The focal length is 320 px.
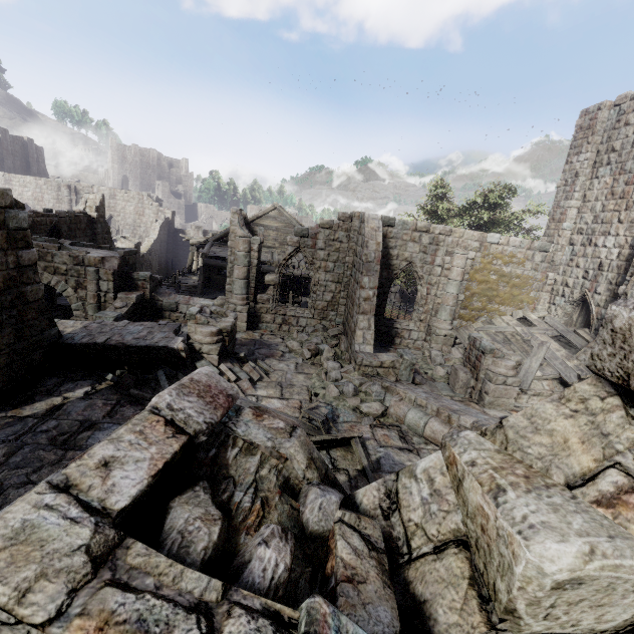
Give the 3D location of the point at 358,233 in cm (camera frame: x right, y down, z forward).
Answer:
(184, -369, 1413)

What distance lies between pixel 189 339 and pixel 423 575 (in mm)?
9871

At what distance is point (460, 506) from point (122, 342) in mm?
10123

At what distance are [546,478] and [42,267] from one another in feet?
57.2

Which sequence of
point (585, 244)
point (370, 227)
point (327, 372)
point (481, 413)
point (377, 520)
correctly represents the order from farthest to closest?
point (585, 244)
point (370, 227)
point (327, 372)
point (481, 413)
point (377, 520)

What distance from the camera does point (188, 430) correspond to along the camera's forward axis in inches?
58.5

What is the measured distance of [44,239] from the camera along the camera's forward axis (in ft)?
48.5

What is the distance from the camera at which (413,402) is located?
940cm

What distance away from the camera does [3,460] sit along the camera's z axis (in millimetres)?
6247

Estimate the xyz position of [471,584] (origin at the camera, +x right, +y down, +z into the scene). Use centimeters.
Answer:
(71, 122, 145)

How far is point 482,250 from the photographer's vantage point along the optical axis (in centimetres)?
1527

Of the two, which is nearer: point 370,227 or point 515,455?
point 515,455

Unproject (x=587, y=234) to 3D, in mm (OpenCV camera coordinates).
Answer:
(11928, -3649, 14125)

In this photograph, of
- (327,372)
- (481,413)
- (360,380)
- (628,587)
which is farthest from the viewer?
(327,372)

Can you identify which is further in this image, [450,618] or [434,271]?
[434,271]

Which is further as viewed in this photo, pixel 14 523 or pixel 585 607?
pixel 585 607

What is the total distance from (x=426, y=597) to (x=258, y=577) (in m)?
0.92

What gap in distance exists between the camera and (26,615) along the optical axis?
73 cm

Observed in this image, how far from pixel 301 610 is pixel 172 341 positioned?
9.33 meters

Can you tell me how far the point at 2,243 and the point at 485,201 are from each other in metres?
24.5

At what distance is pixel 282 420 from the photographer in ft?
7.11

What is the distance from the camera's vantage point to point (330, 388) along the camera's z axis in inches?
405

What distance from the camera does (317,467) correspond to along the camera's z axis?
189cm
